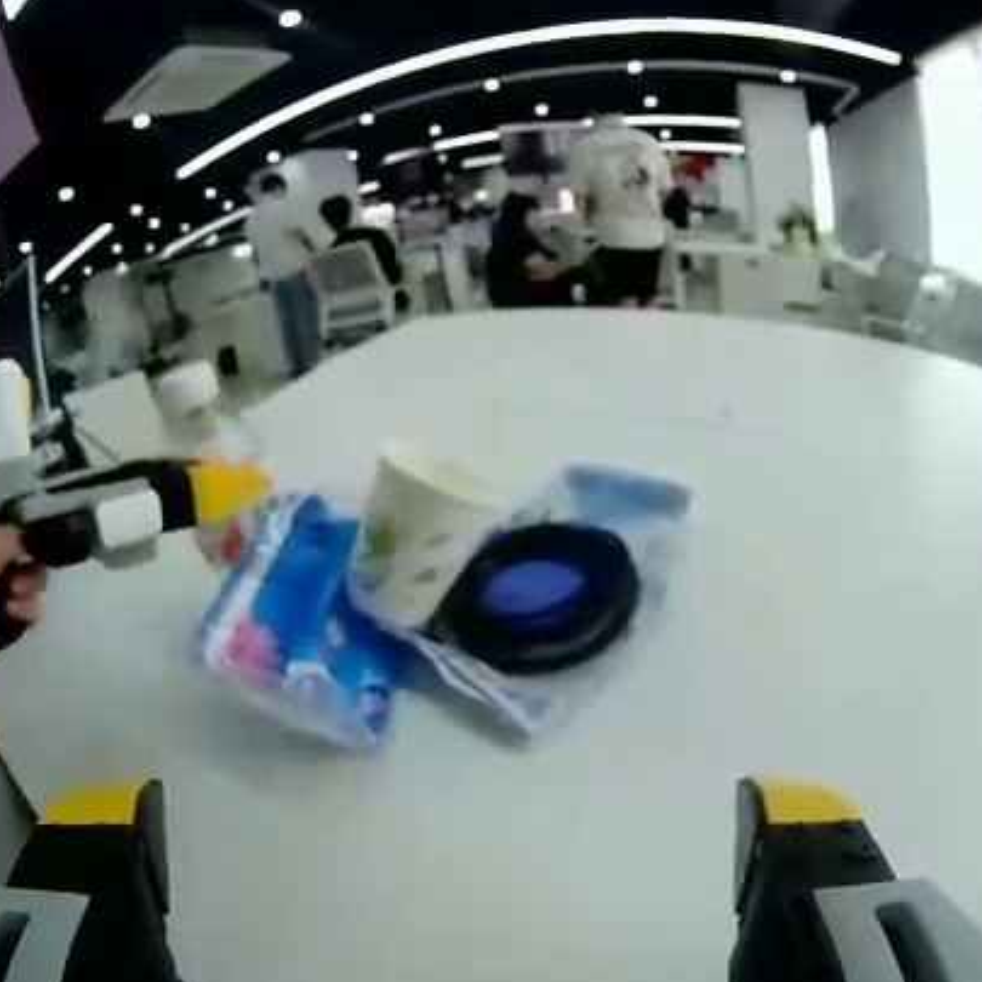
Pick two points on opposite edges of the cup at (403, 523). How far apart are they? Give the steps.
Real size ≈ 6.0 cm
Endpoints: (367, 495), (462, 571)
Size in the image = √((462 − 367)² + (571 − 495)²) = 122 px
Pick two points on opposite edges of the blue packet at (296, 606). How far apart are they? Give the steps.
Real size ≈ 10.4 cm
Endpoints: (225, 573), (402, 657)
Size in the image = √((402 − 225)² + (657 − 573)²) = 196 px
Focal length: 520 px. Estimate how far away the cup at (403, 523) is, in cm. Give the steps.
Depth = focal length × real size / size in the image = 520 × 6.0 / 122 = 25.6 cm
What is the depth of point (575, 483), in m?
0.36
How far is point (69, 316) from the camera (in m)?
3.97
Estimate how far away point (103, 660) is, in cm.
33.1
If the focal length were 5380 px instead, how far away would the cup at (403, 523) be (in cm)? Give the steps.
Depth = focal length × real size / size in the image = 5380 × 6.0 / 122 = 264.6 cm
